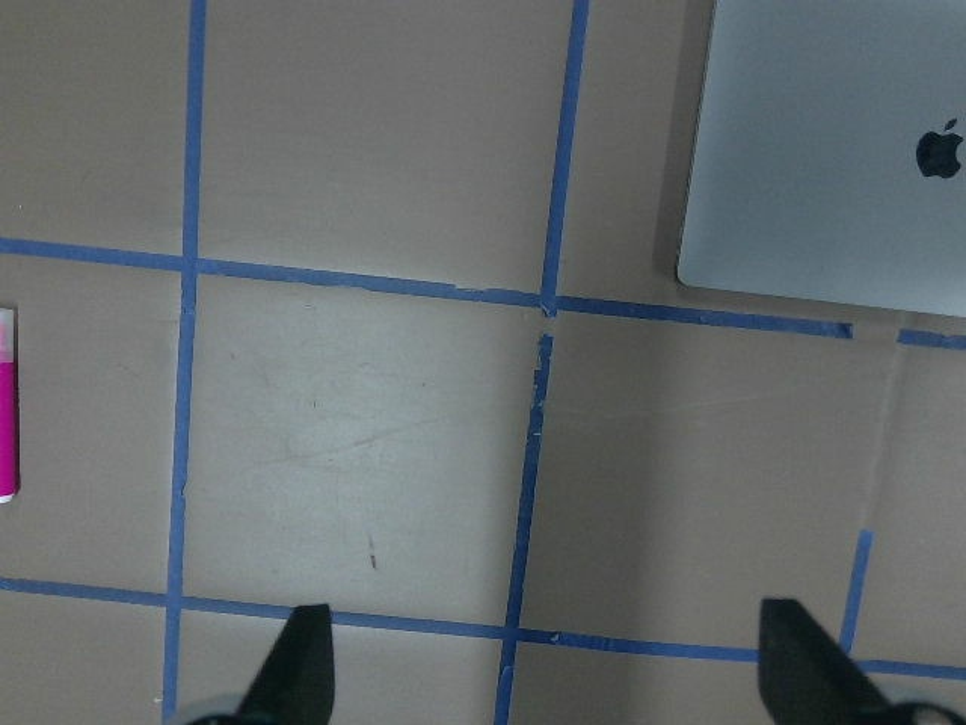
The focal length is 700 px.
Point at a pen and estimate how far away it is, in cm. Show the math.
Pixel: (8, 410)
Endpoints: (9, 310), (9, 500)
Span in the image = 500 − 310 = 190 px
True span ≈ 13.1 cm
Depth = focal length × true span ÷ span in the image = 700 × 13.1 ÷ 190 = 48.3 cm
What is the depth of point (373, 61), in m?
0.447
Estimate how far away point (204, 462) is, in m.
0.486
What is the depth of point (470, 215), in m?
0.461
